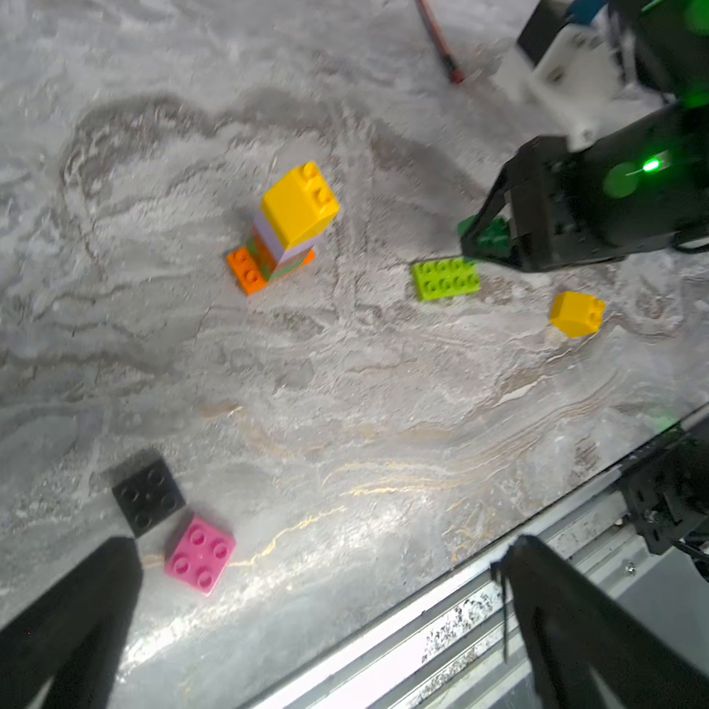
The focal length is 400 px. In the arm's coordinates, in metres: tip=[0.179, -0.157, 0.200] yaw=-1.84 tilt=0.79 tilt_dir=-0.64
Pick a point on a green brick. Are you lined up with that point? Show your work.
Green brick: pixel (445, 279)
Spot straight below the gripper: (227, 485)
Gap right in the picture ≈ 0.180 m
Gap up in the picture ≈ 0.160 m
Picture right, in the arm's axes = (cos(yaw), sin(yaw)) = (cos(-1.84), sin(-1.84)) = (-0.266, -0.964)
Picture up, in the arm's axes = (-sin(yaw), cos(yaw)) = (0.964, -0.266)
Move = gap right · picture right + gap up · picture up = 0.180 · (-0.266, -0.964) + 0.160 · (0.964, -0.266) = (0.106, -0.216) m
Target = tip + move = (0.179, -0.157) + (0.106, -0.216) = (0.285, -0.373) m
Length of the move = √(0.106² + (-0.216)²) = 0.241 m
Lined up (within 0.02 m)? 0.241 ≥ 0.02, so no
